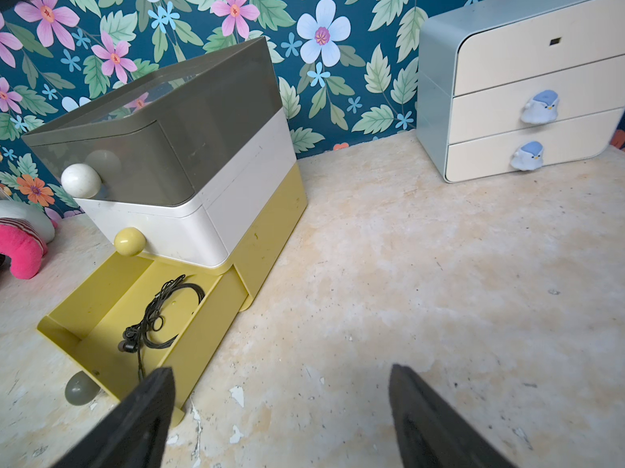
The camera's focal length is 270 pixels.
What about the yellow ball knob seen at (129, 240), within 410 mm of the jaw tips? Format: JSON -> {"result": true}
By how much, and which way, is the drawer seen at (519, 42) off to the side of the gripper? In millimeters, please. Format: JSON Use signs: + is right. -> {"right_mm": 240}
Does the TCP fall short of the drawer seen at (519, 42) after 300 mm along its heading? Format: JSON -> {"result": false}
How much do I need to move up or down, in my own frame, to center the gripper on the drawer seen at (519, 42)? In millimeters, please. Format: JSON Count down as positive. -> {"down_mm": -122}
